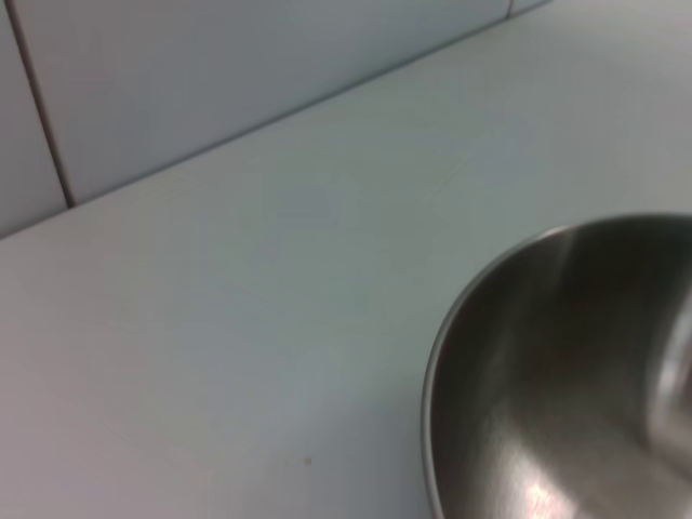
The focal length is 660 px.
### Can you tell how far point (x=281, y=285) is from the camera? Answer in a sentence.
The z-distance from the camera to point (x=281, y=285) is 13 in.

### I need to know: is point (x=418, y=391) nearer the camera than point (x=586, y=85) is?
Yes.

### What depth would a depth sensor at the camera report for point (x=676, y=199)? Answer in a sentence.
From where the picture was taken, point (x=676, y=199) is about 15 in away.

